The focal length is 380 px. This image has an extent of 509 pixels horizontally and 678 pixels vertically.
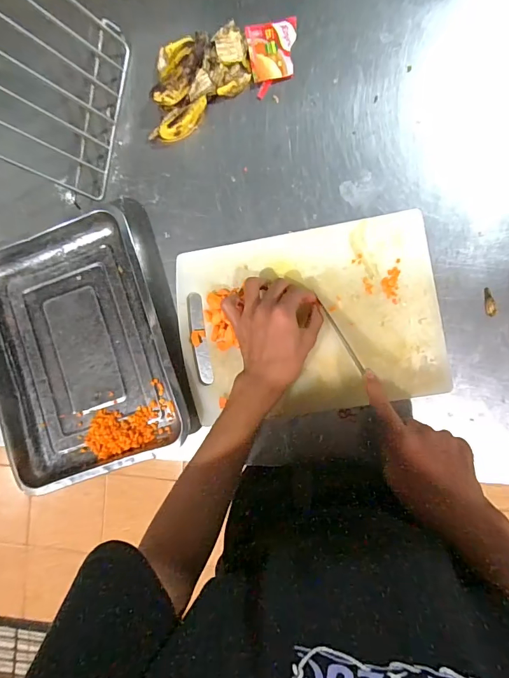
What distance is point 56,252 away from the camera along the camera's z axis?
54.7cm

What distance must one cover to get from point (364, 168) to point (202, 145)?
0.23 m

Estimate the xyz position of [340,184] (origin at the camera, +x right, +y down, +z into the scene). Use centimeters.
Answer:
(11.5, -20.8, 51.3)

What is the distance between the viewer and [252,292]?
478mm

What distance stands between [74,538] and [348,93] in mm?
1603

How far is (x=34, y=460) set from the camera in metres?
0.53

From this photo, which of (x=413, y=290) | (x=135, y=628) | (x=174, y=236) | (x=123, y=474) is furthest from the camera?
(x=123, y=474)

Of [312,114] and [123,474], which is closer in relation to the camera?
[312,114]

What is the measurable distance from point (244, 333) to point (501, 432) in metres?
0.35

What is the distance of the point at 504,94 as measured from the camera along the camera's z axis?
500 mm

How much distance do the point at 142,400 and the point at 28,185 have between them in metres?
0.36

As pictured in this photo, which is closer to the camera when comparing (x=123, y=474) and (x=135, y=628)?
(x=135, y=628)

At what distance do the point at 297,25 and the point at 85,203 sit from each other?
38.1 centimetres

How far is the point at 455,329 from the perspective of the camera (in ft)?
1.61

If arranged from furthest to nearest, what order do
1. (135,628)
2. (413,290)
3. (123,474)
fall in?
(123,474)
(135,628)
(413,290)

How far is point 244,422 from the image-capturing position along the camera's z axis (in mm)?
431

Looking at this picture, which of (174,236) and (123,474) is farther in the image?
(123,474)

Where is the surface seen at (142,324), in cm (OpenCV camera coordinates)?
(-15.8, -2.0, 53.9)

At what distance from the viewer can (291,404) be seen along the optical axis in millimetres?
510

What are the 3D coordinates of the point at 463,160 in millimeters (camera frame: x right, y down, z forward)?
(275, -235, 503)

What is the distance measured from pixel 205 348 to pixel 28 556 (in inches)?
55.43

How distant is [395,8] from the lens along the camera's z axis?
0.51 meters

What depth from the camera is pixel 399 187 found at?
0.51 metres
